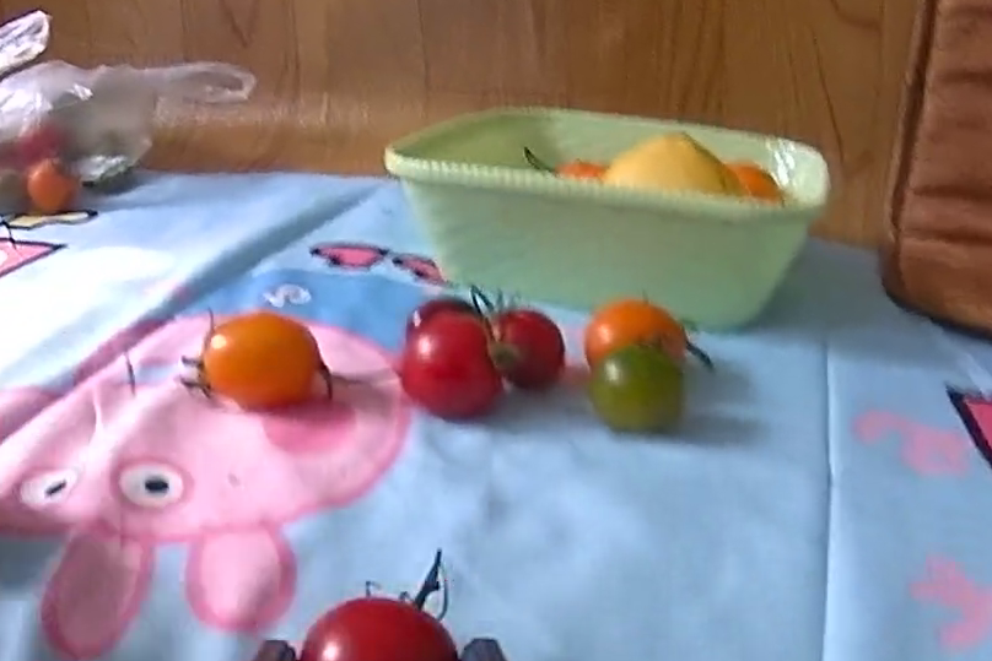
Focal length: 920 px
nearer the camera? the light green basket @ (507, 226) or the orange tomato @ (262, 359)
The orange tomato is in front.

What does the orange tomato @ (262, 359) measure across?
I'd estimate 3.7 centimeters.

